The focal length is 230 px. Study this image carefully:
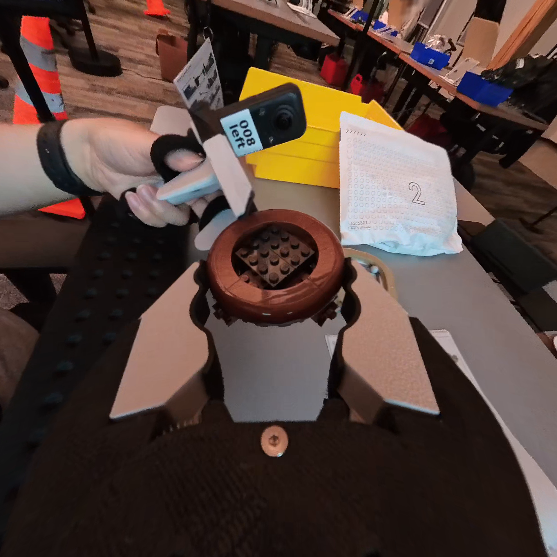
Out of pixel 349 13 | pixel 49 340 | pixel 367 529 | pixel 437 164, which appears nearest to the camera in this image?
pixel 367 529

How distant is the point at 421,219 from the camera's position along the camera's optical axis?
1.180 feet

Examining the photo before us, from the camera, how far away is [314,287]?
0.385ft

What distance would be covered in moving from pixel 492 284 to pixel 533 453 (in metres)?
0.25

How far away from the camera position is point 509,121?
1693 mm

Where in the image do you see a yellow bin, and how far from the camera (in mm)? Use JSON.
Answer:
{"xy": [301, 150], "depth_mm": 375}

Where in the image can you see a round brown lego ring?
(276, 301)

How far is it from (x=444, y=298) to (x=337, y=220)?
201 millimetres

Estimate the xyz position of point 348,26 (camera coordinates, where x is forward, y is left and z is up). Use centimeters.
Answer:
(318.4, -95.8, 342.9)

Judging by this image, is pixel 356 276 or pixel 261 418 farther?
pixel 261 418

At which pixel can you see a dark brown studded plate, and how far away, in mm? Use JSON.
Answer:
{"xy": [276, 259], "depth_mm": 132}

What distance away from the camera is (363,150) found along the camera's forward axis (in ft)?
1.16

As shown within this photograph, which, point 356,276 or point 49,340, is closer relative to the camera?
point 356,276

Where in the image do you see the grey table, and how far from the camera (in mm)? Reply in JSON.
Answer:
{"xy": [271, 376], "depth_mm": 221}

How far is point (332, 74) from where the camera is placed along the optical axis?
11.827ft

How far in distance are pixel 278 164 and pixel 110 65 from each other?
8.736 feet

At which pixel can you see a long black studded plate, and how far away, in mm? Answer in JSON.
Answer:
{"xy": [105, 286], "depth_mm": 211}

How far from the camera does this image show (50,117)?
546mm

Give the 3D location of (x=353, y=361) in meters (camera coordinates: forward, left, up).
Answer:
(0.072, -0.023, -0.026)

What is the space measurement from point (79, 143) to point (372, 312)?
0.893 feet

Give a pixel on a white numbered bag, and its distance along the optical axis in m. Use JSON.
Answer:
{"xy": [398, 186], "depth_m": 0.358}

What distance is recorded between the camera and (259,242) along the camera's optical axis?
140 mm

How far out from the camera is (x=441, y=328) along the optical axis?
0.31m
